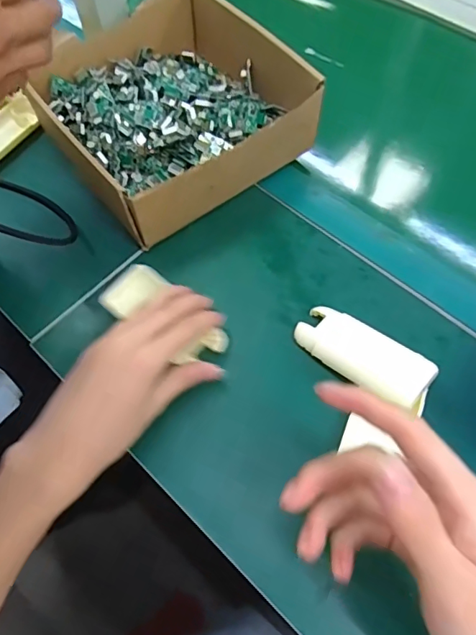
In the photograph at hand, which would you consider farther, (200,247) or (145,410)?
(200,247)

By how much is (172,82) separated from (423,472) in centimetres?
43.6

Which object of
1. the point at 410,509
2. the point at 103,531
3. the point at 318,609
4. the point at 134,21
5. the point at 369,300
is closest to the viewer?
the point at 410,509

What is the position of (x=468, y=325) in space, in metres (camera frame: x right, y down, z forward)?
(0.184, 0.007, 0.396)

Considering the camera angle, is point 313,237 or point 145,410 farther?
point 313,237

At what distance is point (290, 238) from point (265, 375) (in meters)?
0.12

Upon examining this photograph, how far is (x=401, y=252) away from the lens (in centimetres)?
43.2

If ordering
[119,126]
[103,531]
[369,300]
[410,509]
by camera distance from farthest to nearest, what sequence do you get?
[103,531], [119,126], [369,300], [410,509]

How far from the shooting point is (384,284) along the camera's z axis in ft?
1.35

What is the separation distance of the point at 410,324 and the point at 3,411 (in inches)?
13.49

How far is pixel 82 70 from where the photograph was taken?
19.69 inches

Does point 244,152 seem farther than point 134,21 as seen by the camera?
No

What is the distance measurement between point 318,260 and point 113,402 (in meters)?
0.21

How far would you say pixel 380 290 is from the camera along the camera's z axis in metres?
0.41

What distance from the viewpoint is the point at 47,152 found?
1.671 feet

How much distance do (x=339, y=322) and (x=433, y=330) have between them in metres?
0.08

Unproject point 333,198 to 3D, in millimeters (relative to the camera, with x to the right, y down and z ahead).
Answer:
(90, -112, 472)

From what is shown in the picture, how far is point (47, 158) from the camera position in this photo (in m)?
0.51

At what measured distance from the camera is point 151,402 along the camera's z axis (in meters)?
0.33

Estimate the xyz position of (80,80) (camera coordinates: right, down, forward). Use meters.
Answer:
(-0.157, -0.236, 0.500)

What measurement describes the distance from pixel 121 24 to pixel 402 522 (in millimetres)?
514

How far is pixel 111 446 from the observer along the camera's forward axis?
1.033ft

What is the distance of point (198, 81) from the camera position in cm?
50.2
